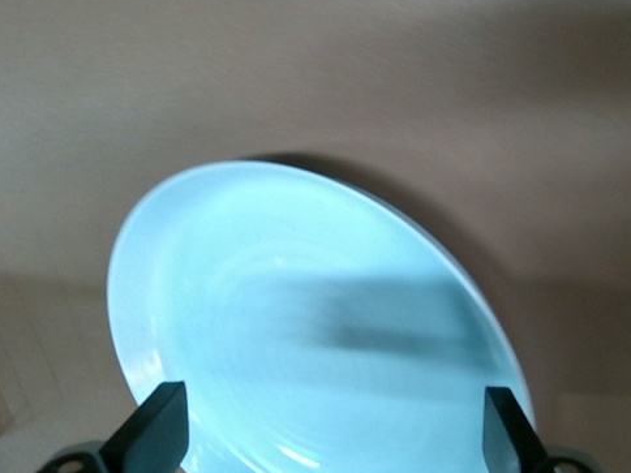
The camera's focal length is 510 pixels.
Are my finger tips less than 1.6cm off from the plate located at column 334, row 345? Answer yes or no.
no
